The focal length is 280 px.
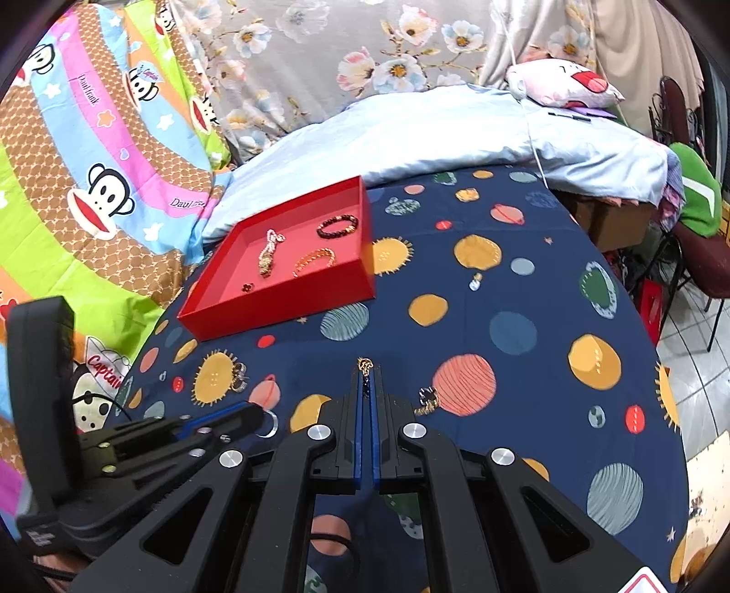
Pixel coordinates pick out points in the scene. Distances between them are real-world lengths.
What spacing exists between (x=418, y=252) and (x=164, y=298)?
1.617 ft

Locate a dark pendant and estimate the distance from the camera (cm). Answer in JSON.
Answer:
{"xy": [428, 396], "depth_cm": 19.1}

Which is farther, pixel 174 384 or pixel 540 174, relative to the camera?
pixel 540 174

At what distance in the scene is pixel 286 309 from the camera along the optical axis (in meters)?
0.282

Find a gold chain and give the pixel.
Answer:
(365,365)

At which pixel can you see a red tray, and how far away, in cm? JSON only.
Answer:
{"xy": [283, 301], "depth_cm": 27.5}

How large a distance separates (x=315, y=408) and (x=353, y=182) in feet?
1.131

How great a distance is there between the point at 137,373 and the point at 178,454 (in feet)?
1.211

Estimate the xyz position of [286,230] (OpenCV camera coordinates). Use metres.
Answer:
(-0.138, -0.133, 0.464)

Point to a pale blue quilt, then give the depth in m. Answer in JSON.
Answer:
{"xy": [434, 132], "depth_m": 0.555}

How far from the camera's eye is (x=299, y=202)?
1.441ft

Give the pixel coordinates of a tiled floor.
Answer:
(694, 329)

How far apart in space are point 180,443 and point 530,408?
0.681 feet

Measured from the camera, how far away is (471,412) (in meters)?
0.172

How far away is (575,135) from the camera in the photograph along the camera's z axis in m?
0.393

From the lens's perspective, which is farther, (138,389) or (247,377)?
(138,389)

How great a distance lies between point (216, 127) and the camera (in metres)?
0.860

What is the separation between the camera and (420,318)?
243mm

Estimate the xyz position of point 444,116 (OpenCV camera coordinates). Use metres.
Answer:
(0.229, -0.564, 0.677)

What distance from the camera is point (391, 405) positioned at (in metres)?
0.095

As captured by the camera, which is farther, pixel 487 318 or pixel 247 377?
pixel 247 377

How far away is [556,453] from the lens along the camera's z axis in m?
0.130
